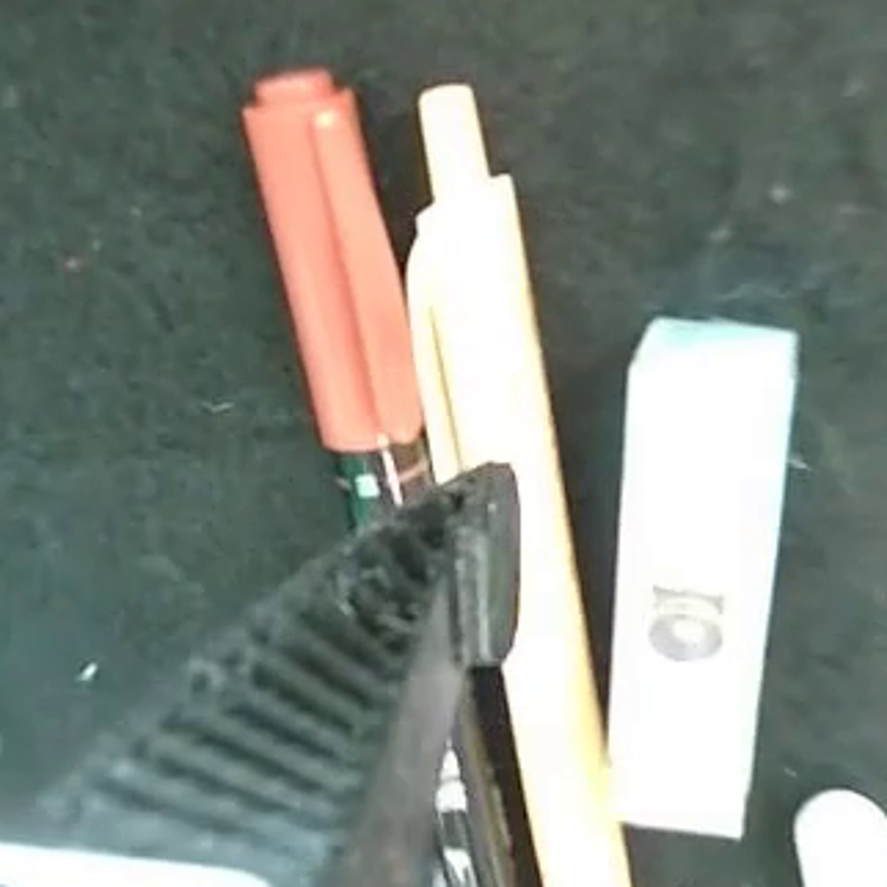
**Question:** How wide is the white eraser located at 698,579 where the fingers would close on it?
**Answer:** 1.8 centimeters

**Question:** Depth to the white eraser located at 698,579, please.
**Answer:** 14.9 centimeters

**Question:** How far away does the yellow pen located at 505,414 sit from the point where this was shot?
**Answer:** 14.1 centimeters

